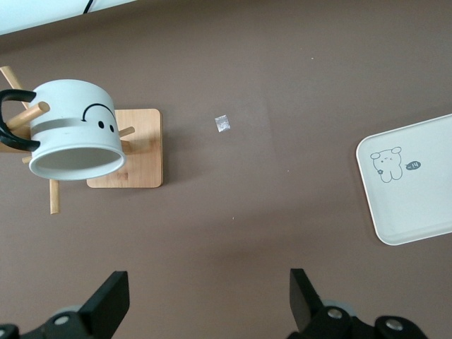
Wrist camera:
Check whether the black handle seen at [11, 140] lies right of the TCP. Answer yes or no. no
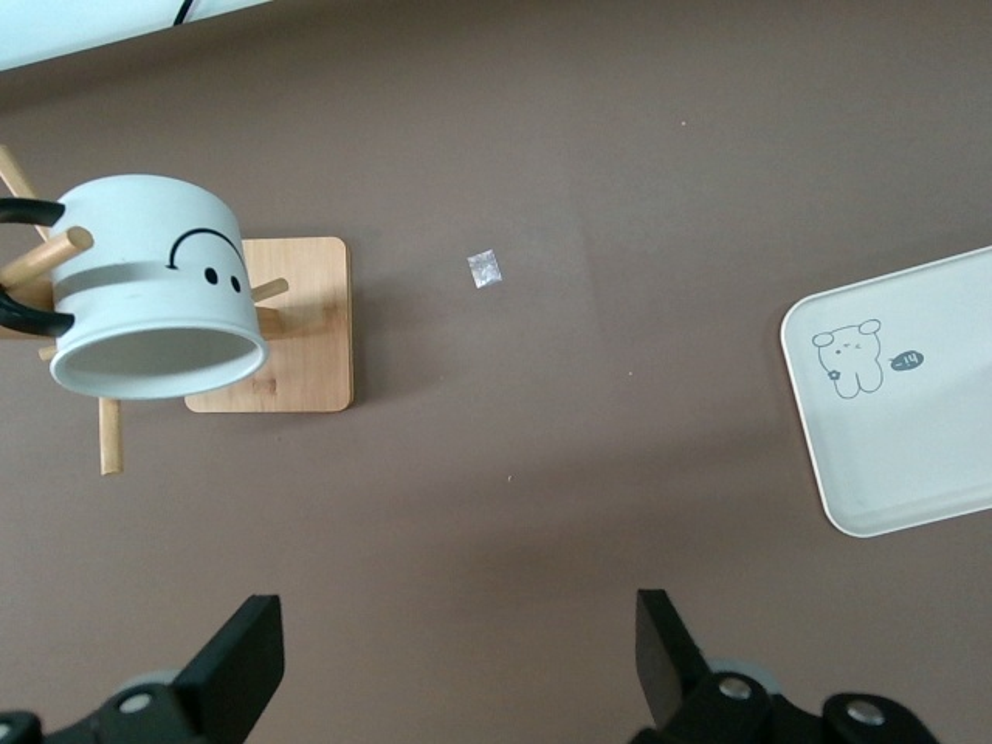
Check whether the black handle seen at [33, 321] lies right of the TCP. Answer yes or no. no
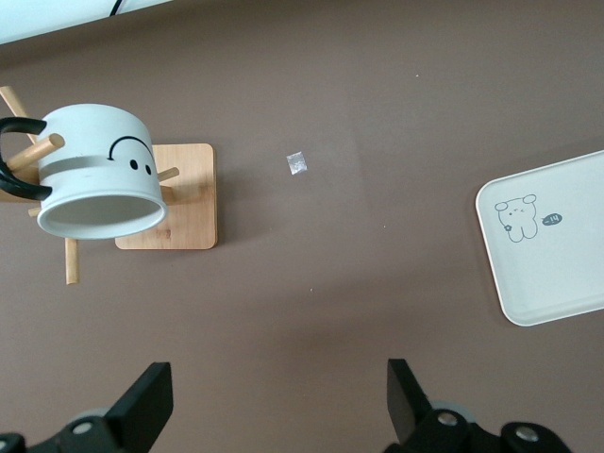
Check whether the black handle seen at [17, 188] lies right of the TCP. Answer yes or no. no
